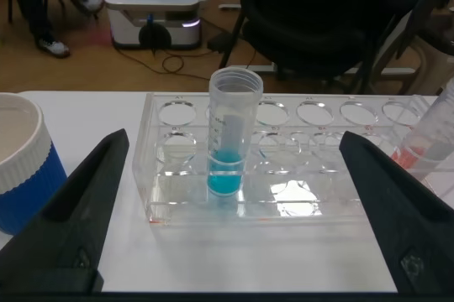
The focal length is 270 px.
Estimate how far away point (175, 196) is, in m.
0.23
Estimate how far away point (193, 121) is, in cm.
20.7
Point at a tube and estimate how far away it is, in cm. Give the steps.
Position in the image: (230, 137)
Edges: (208, 130), (252, 132)
Size in pixels = √((252 − 208)² + (132 − 130)²) = 44 px
Actual size ≈ 2.7 cm
Distance from the camera = focal length × actual size / size in pixels = 270 × 2.7 / 44 = 16.6 cm
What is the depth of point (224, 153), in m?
0.18
